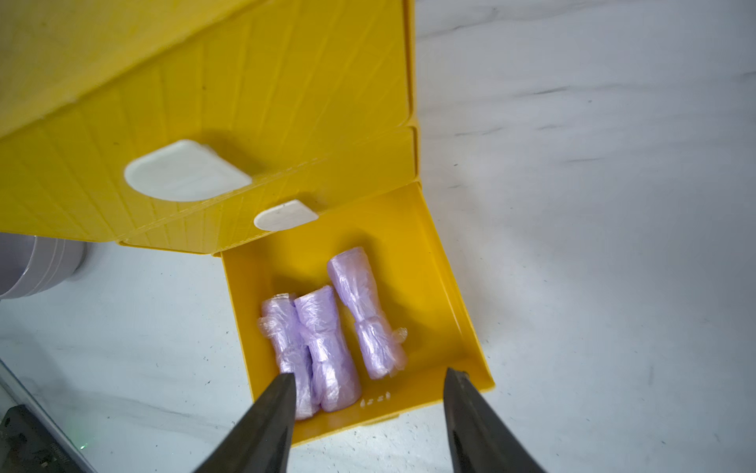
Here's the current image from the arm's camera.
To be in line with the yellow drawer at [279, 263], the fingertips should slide 10.1 centimetres left.
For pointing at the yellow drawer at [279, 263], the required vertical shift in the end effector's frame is down.
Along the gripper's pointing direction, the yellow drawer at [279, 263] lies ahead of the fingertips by 18.4 centimetres.
